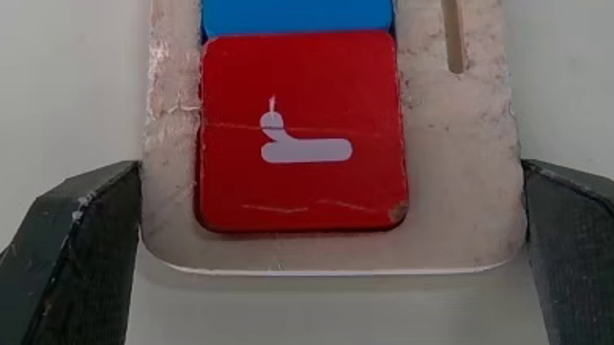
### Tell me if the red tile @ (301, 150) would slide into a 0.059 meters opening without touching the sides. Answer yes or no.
Yes

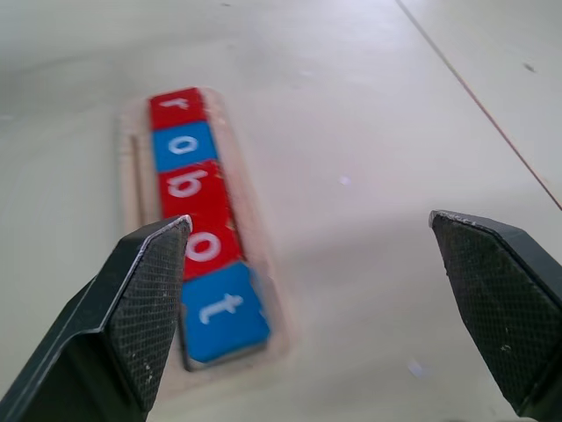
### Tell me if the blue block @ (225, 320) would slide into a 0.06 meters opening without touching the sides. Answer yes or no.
Yes

